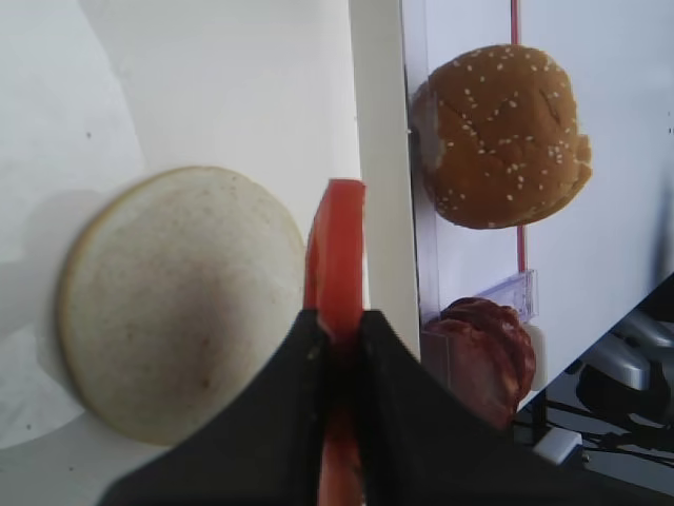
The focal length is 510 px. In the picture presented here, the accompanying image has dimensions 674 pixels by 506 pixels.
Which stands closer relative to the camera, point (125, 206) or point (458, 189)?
point (125, 206)

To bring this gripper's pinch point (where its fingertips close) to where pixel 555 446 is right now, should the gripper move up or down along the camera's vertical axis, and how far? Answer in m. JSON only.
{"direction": "down", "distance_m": 0.147}

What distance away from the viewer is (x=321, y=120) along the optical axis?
0.24m

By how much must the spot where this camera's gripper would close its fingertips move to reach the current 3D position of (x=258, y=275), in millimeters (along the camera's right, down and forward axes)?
(-31, -10, 73)

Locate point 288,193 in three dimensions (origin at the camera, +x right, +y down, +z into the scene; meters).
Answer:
(-0.022, -0.015, 0.222)

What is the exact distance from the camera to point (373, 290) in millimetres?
267

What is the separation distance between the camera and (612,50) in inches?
21.79

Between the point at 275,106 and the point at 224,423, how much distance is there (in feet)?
0.54

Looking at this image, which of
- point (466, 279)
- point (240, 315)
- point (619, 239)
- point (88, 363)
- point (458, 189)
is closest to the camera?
point (88, 363)

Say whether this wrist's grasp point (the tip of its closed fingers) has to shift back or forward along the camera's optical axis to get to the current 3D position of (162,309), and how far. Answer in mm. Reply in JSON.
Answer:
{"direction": "forward", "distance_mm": 46}

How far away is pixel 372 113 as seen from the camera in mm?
252

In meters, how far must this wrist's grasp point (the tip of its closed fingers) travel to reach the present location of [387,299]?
0.14

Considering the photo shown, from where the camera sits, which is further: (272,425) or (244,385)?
(244,385)

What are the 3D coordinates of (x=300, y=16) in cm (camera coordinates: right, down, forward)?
(-1.7, -9.3, 22.7)

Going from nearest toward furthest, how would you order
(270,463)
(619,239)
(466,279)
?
1. (270,463)
2. (466,279)
3. (619,239)

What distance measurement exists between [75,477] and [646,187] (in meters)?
0.72

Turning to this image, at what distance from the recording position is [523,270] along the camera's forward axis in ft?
1.34

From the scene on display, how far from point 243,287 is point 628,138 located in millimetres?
574

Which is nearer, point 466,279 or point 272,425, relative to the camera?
point 272,425

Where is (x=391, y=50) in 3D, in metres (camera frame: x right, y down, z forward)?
(0.025, -0.084, 0.243)

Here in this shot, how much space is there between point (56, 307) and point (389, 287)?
15.3 centimetres

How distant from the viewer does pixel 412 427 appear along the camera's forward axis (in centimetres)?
7.0

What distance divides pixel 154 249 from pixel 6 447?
0.07 m

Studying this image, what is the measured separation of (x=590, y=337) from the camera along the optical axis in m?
0.53

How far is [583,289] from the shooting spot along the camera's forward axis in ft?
1.67

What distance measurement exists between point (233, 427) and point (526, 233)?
375mm

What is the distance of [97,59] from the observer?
0.16 m
